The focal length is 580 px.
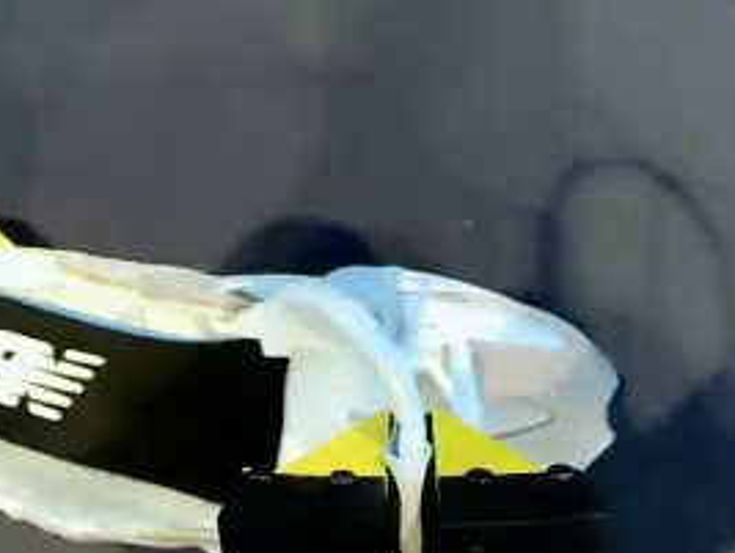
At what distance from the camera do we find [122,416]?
0.202 m

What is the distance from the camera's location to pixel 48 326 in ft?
0.655

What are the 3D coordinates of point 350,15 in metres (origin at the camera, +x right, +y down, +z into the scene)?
(-0.009, -0.122, 0.254)

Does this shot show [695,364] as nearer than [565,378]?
No

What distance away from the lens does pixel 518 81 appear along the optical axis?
25.3 centimetres

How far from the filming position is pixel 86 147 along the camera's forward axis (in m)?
0.249

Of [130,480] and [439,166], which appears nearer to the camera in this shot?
[130,480]

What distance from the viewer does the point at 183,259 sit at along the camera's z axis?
0.809ft

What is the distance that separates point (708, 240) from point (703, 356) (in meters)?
0.057

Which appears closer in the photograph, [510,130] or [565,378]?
[565,378]

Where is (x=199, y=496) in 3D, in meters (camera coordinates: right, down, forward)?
(-0.063, 0.083, 0.201)

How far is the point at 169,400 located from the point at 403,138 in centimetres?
14.7

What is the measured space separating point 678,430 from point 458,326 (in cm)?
15.5

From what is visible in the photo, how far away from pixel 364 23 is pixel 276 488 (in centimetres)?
22.3

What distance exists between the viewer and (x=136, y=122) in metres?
0.250

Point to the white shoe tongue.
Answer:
[411, 485]

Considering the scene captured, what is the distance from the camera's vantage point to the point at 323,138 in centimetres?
25.1

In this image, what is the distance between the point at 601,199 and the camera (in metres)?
0.250
